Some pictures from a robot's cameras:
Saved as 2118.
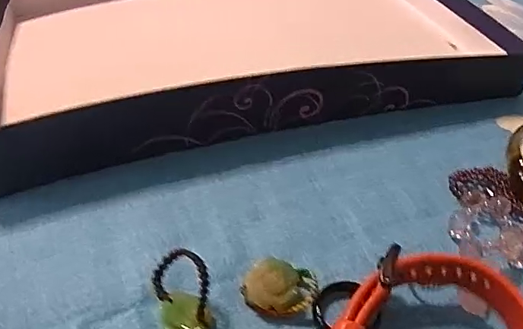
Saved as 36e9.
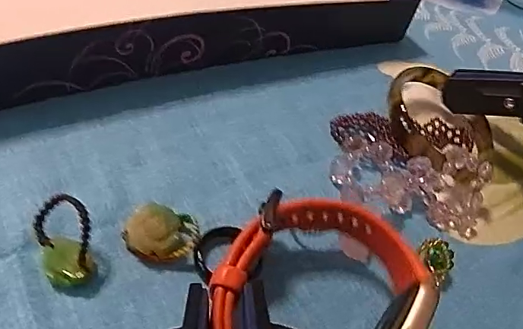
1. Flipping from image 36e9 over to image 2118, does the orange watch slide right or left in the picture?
Right.
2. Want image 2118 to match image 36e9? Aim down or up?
Down.
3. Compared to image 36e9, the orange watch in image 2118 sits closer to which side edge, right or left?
Right.
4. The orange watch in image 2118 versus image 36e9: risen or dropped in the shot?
Dropped.
